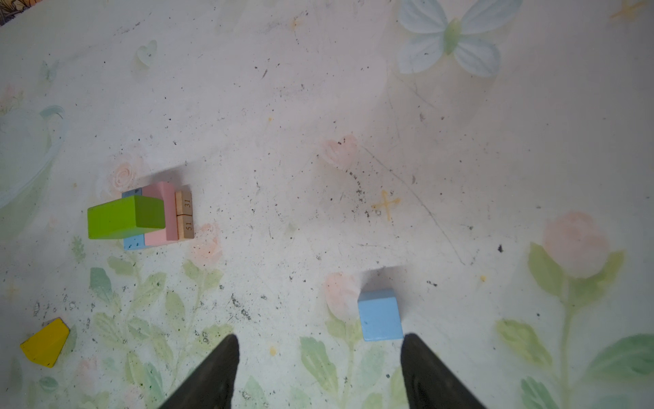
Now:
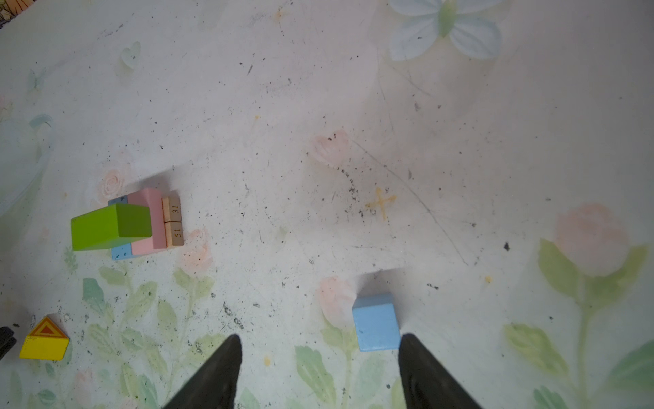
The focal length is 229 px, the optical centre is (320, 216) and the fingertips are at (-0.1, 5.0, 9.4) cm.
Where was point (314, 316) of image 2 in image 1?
[320, 309]
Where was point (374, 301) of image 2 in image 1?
[378, 295]
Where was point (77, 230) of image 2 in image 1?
[93, 219]
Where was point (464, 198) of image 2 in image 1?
[463, 203]
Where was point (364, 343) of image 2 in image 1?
[368, 333]
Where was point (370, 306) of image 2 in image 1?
[375, 299]
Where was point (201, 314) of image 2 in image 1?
[209, 305]
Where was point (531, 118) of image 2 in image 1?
[525, 133]
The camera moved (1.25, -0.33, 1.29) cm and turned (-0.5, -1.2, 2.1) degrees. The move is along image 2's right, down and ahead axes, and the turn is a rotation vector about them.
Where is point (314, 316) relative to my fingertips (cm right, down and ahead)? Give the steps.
Same point in image 1: (320, 309)
Lens distortion: small
With the camera's turn undone = (320, 309) rotated by (0.5, 1.2, -2.1) degrees = (328, 307)
Shift in x = 328 - 314 = 14 px
Pixels from centre = 328 - 320 = 8 px
Depth = (focal length * move right - pixels from centre * move ahead) / shift = (229 * 1.25 - 8 * 1.29) / 14 = (286.25 - 10.32) / 14 = 275.93 / 14 = 19.7 cm
Right of the camera: about -0.5 cm
Down from the camera: about 8.0 cm
Offset = (right, down, depth) - fingertips = (-0.5, 8.0, 19.7) - (-0.1, 5.0, 9.4) = (-0.4, 3.0, 10.3) cm
Between the fingers? no
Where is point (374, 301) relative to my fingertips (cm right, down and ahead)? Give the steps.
Same point in image 1: (378, 295)
Lens distortion: small
With the camera's turn undone = (378, 295) rotated by (0.5, 1.2, -2.1) degrees = (386, 291)
Shift in x = 386 - 374 = 12 px
Pixels from centre = 386 - 320 = 66 px
Depth = (focal length * move right - pixels from centre * move ahead) / shift = (229 * 1.25 - 66 * 1.29) / 12 = (286.25 - 85.14) / 12 = 201.11 / 12 = 16.8 cm
Right of the camera: about 4.0 cm
Down from the camera: about 5.8 cm
Offset = (right, down, depth) - fingertips = (4.0, 5.8, 16.8) - (-0.1, 5.0, 9.4) = (4.1, 0.8, 7.4) cm
Between the fingers? no
